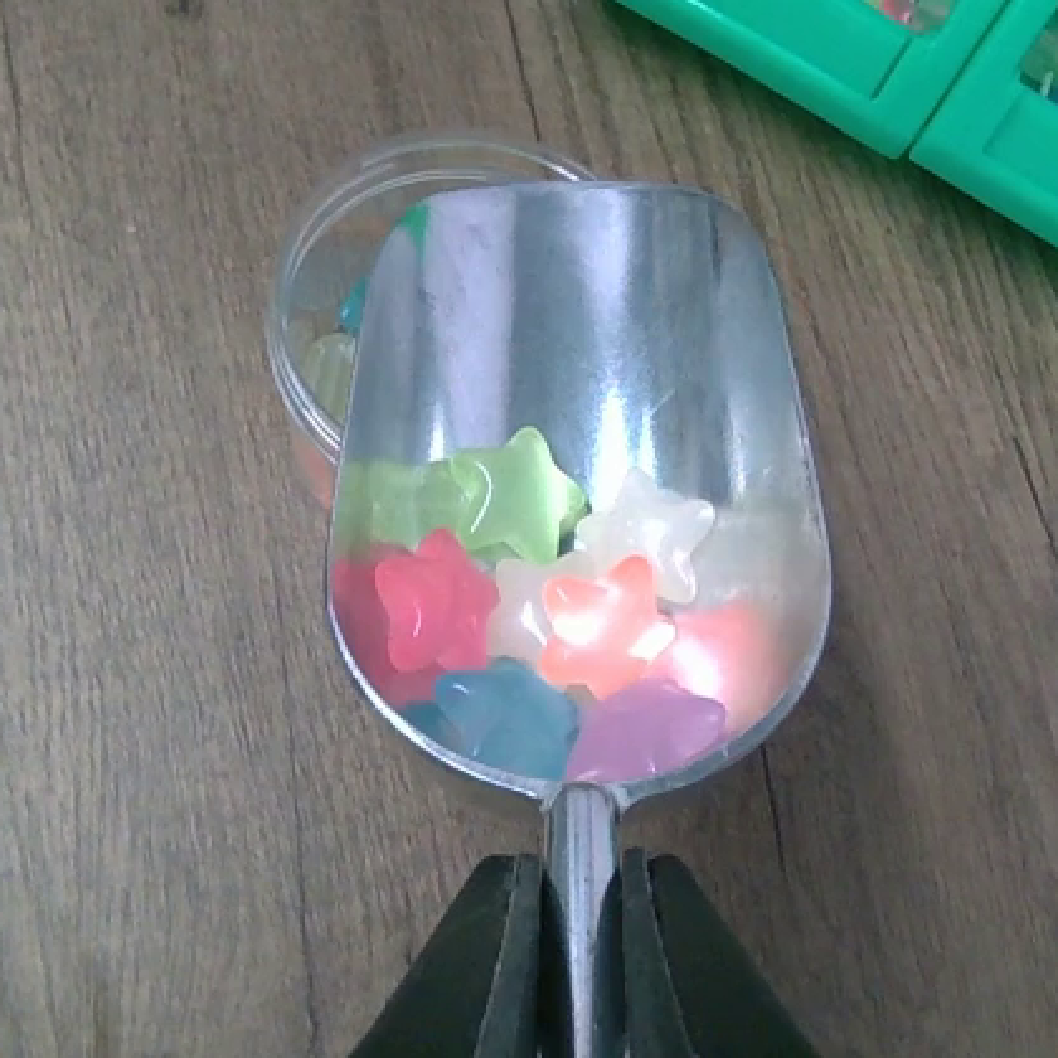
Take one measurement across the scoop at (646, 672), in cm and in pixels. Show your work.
Physical size ≈ 5.0 cm
Endpoints: (351, 672), (812, 672)
Size in the image = 812 - 351 = 461 px
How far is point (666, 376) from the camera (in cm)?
12.6
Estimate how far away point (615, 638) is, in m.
0.113
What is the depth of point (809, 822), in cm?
24.8
